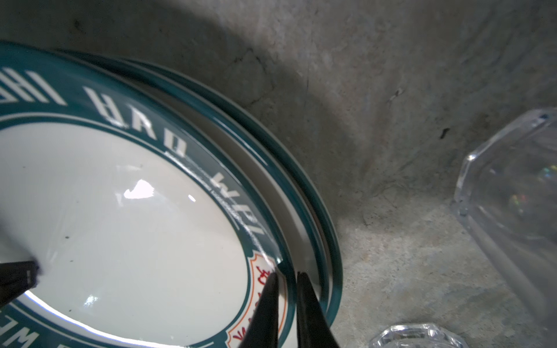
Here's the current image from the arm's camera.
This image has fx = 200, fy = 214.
Depth aside, aligning with the top plate at 97,149 needs a move of 7.8 cm left and 5.9 cm up.
Moving straight along its axis, the tool tip reaches the level of the top plate at 97,149 after 1.6 cm.
